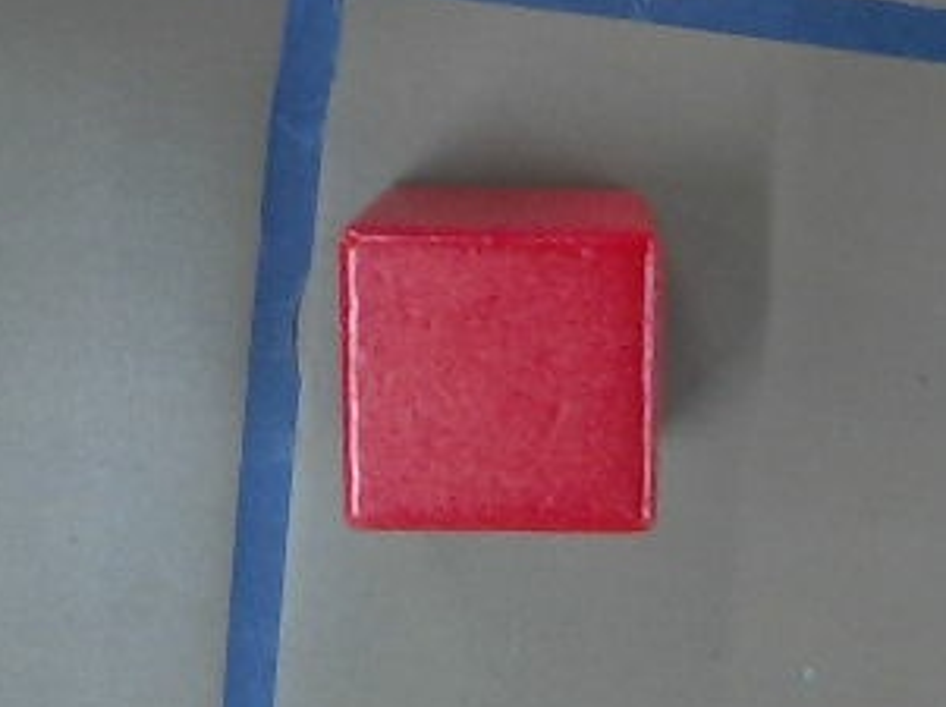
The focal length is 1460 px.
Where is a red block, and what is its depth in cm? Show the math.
Pixel: (495, 306)
Edges: (344, 358), (658, 358)
Span in pixels = 658 − 344 = 314 px
Physical span ≈ 4.9 cm
Depth = focal length × physical span ÷ span in pixels = 1460 × 4.9 ÷ 314 = 22.8 cm
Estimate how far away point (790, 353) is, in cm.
28.0
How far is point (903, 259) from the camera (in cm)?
27.6
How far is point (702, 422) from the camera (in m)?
0.282
